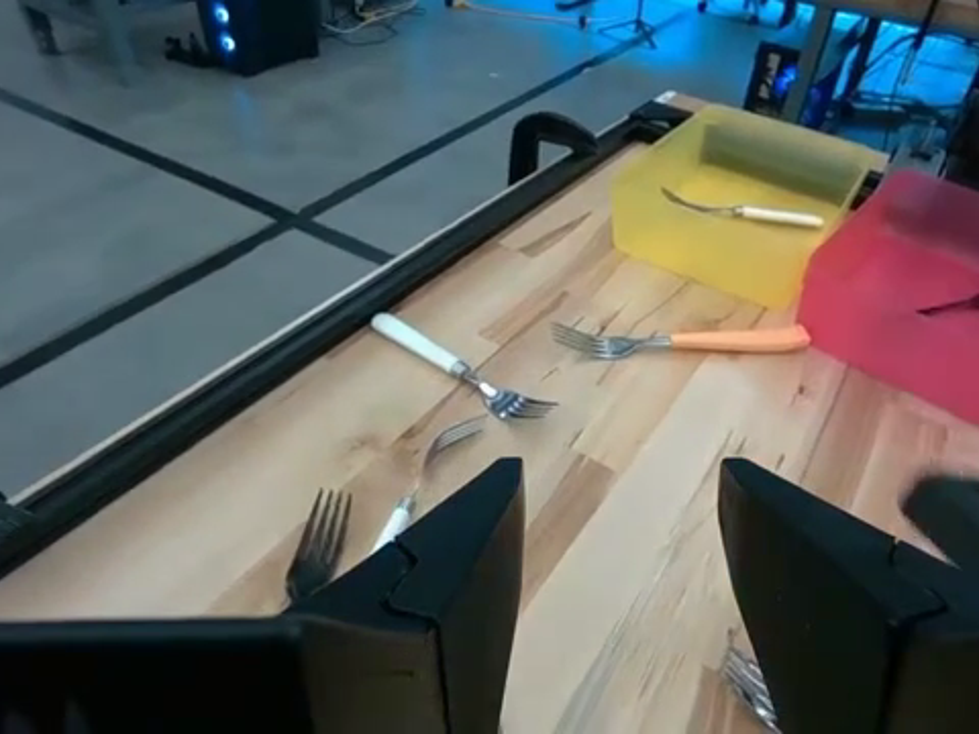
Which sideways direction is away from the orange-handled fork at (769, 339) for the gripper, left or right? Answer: Left
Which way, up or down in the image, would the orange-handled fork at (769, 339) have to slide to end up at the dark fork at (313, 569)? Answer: Down
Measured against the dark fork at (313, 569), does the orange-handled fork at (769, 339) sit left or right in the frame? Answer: Right
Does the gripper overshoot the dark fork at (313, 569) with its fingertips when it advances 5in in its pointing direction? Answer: No
